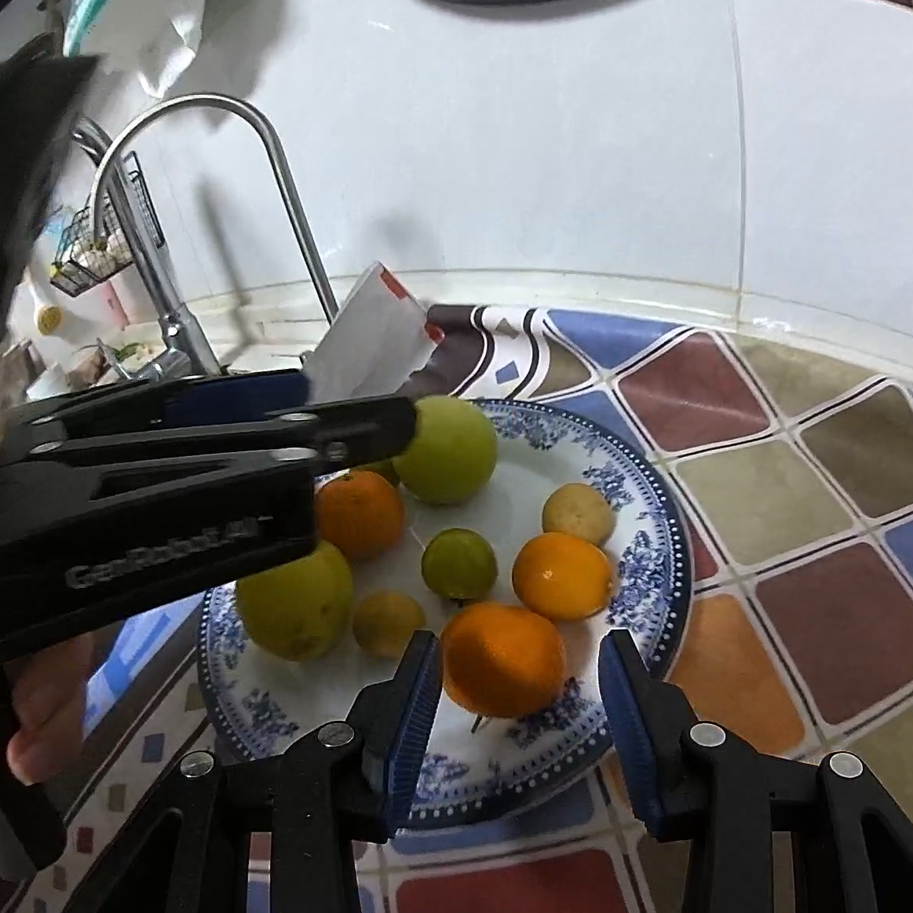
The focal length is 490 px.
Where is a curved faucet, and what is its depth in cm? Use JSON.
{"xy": [284, 187], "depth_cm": 20.0}
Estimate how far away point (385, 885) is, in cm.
11.8
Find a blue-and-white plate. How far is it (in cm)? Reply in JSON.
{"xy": [267, 700], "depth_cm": 16.1}
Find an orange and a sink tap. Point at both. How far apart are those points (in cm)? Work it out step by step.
Orange: pixel (502, 654), depth: about 13.3 cm
Sink tap: pixel (188, 353), depth: about 39.6 cm
Difference in the image plane: about 39.5 cm
Depth difference = 39.6 - 13.3 = 26.3 cm
Distance = sqrt(difference in the image plane^2 + depth difference^2) = sqrt(39.5^2 + 26.3^2) = 47.5 cm
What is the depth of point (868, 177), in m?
0.144
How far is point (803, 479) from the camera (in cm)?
21.0
